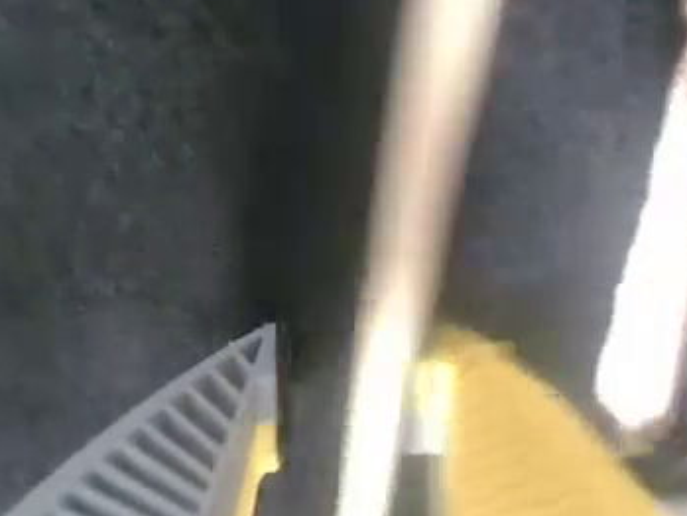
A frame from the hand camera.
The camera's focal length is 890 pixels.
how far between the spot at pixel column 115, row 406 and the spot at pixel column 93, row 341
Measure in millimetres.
12 mm
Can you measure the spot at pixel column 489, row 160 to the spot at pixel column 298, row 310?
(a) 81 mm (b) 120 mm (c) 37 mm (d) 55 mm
c
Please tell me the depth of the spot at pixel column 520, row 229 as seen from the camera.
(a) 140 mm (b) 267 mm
a
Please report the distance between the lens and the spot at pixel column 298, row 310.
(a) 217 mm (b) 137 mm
b
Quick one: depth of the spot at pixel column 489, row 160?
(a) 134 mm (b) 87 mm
a
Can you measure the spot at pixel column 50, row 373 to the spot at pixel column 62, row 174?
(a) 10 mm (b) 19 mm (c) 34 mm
c
